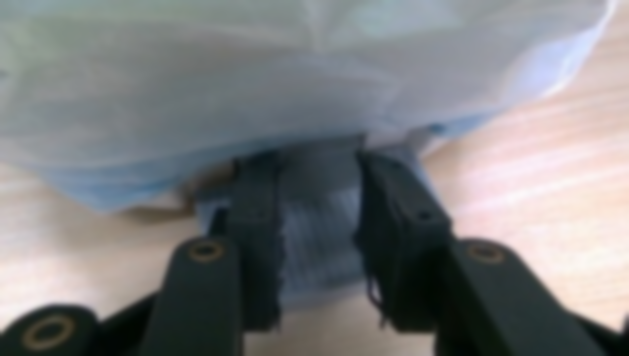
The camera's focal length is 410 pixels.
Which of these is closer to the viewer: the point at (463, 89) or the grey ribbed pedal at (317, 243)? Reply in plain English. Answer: Between the point at (463, 89) and the grey ribbed pedal at (317, 243), the one that comes first in depth is the point at (463, 89).
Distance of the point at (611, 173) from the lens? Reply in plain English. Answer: The distance between the camera and the point at (611, 173) comes out to 16.0 cm.
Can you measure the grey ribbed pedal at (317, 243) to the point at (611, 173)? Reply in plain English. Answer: distance from the grey ribbed pedal at (317, 243) to the point at (611, 173) is roughly 12.2 cm
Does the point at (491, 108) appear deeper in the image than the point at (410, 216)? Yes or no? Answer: yes
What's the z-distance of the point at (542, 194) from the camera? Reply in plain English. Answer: The point at (542, 194) is at a depth of 15.0 cm.
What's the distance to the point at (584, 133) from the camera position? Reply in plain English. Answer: The scene depth at the point at (584, 133) is 17.3 cm.
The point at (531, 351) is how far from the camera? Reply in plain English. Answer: The camera is separated from the point at (531, 351) by 5.0 cm.
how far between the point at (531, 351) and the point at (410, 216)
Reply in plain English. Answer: The point at (410, 216) lies at a distance from the point at (531, 351) of about 3.0 cm.
